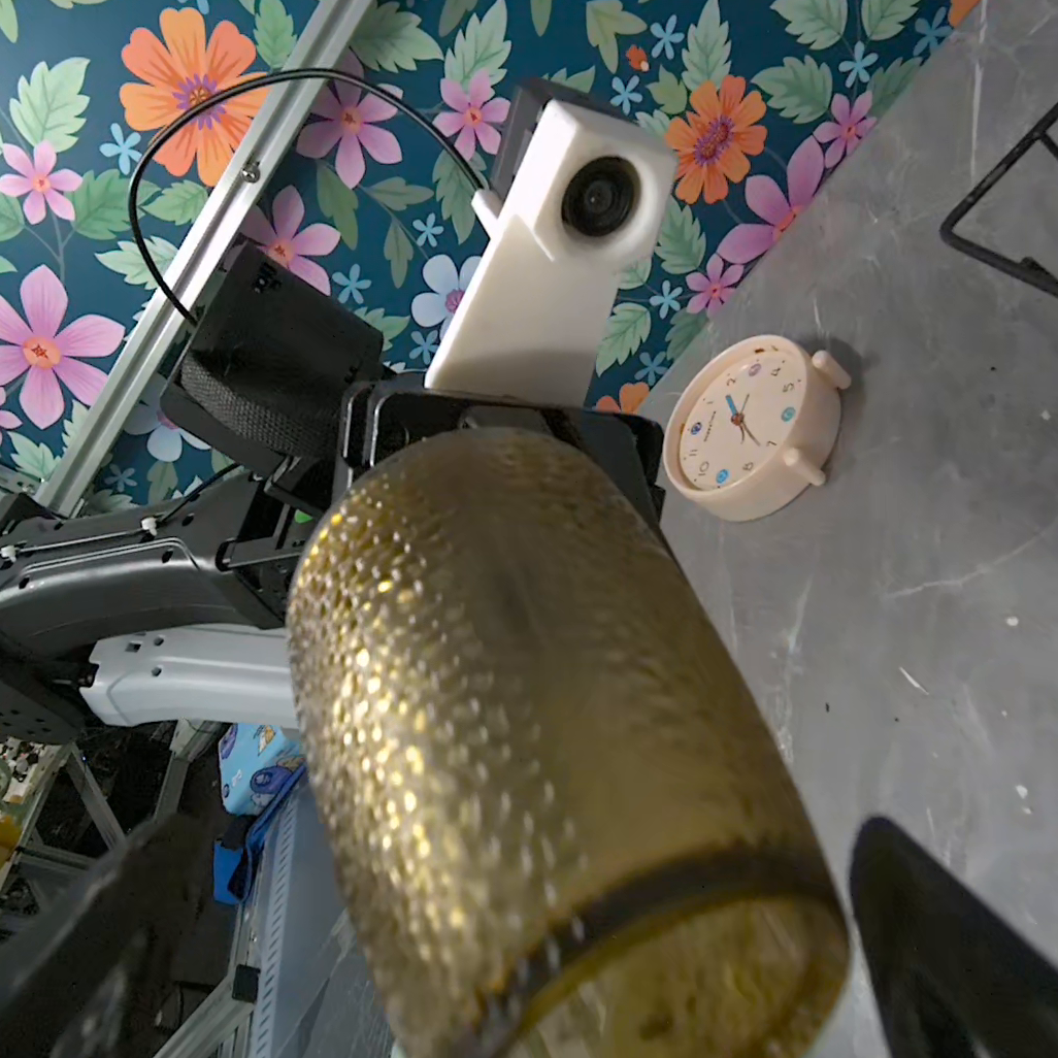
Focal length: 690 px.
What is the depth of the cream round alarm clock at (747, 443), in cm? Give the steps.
Actual span ≈ 13.0 cm
Opposite edges: (729, 518), (775, 336)
Span in pixels = √((775 − 729)² + (518 − 336)²) = 188 px
Distance = focal length × actual span / span in pixels = 690 × 13.0 / 188 = 47.7 cm
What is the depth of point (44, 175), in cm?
57.0
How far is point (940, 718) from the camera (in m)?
0.33
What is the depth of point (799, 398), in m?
0.46
